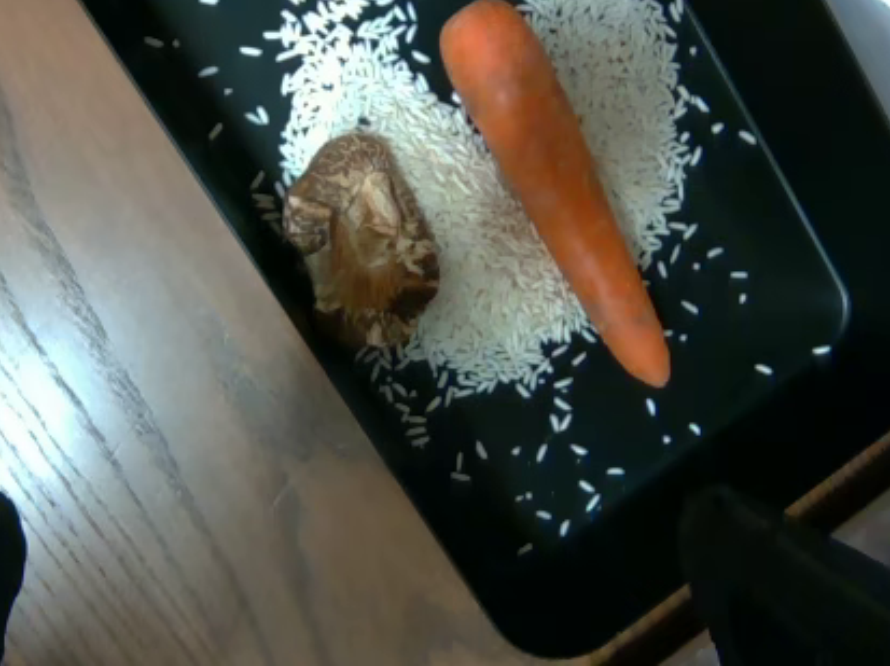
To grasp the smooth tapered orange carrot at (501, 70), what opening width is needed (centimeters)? Somewhere near 2.4 cm.
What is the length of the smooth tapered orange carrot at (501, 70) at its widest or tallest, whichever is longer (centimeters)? I'd guess 13.7 cm.
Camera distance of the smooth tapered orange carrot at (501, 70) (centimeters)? I'd say 20.9 cm.
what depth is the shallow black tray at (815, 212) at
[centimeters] The depth is 25.1 cm.
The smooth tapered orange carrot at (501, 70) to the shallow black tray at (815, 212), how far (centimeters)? It comes to 13.6 cm.
